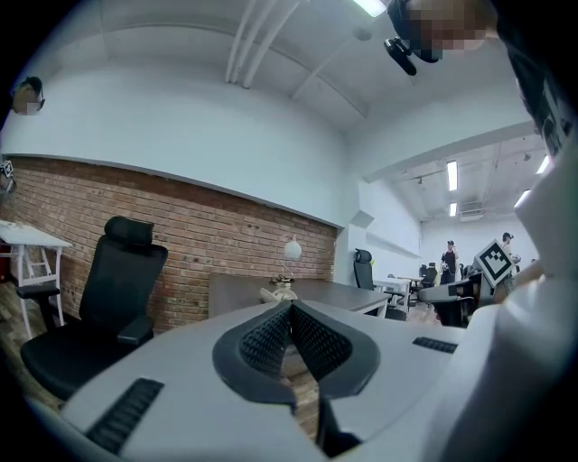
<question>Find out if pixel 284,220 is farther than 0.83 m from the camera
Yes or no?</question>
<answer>Yes.</answer>
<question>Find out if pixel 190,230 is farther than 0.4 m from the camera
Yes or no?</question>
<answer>Yes.</answer>
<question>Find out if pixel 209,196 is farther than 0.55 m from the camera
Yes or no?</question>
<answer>Yes.</answer>
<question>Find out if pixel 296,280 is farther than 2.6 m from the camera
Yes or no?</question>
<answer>No.</answer>
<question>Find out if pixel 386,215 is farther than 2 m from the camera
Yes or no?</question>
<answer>Yes.</answer>
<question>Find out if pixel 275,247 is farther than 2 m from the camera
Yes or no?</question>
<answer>No.</answer>
